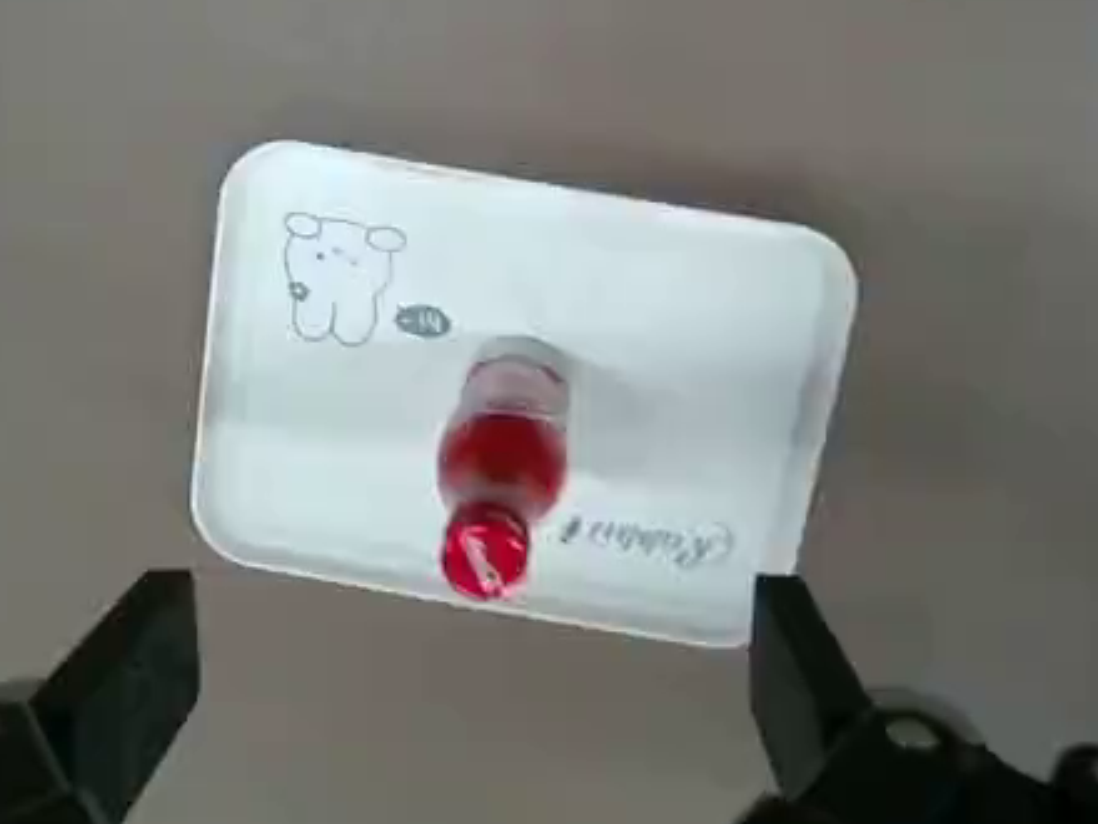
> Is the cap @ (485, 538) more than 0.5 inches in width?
yes
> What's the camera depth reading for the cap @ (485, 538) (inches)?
12.0 inches
